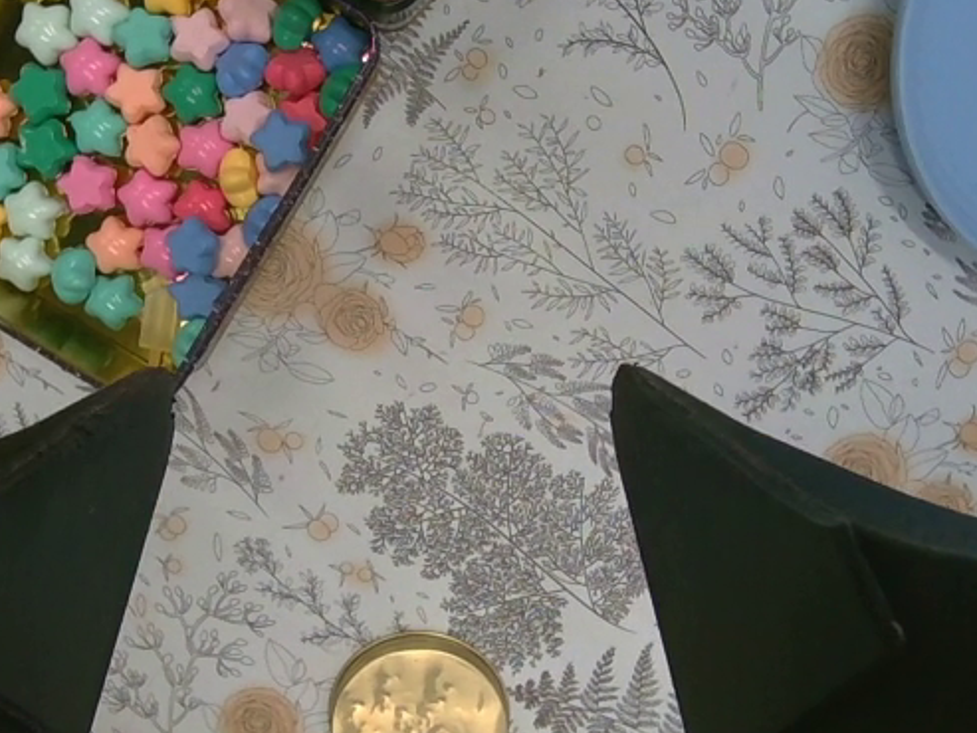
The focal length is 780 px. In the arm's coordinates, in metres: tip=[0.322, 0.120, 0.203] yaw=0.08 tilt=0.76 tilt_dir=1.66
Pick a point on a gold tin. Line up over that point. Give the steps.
Gold tin: at (419, 690)
Spot straight below the gripper: (399, 281)
Gap right in the picture ≈ 0.009 m
Gap up in the picture ≈ -0.188 m
Picture right, in the arm's axes = (cos(yaw), sin(yaw)) = (cos(0.08), sin(0.08)) = (0.997, 0.080)
Picture up, in the arm's axes = (-sin(yaw), cos(yaw)) = (-0.080, 0.997)
Move = gap right × picture right + gap up × picture up = 0.009 × (0.997, 0.080) + (-0.188) × (-0.080, 0.997) = (0.024, -0.187) m
Target = tip + move = (0.322, 0.120) + (0.024, -0.187) = (0.346, -0.067) m
Length of the move = √(0.024² + (-0.187)²) = 0.189 m
Lined up to begin with (within 0.02 m)? 0.189 ≥ 0.02, so no
